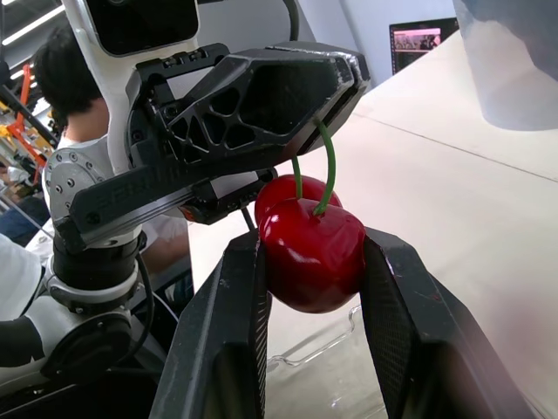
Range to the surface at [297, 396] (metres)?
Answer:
Close to 0.284 metres.
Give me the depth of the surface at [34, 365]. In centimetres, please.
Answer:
Close to 25.5 centimetres.
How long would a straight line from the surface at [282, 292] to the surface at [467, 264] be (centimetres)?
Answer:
Somewhere around 26.5 centimetres.
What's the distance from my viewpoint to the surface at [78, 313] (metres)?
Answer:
The depth is 0.269 metres.
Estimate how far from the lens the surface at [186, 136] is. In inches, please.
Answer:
Somewhere near 4.1 inches.
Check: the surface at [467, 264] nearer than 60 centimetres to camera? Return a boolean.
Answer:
true
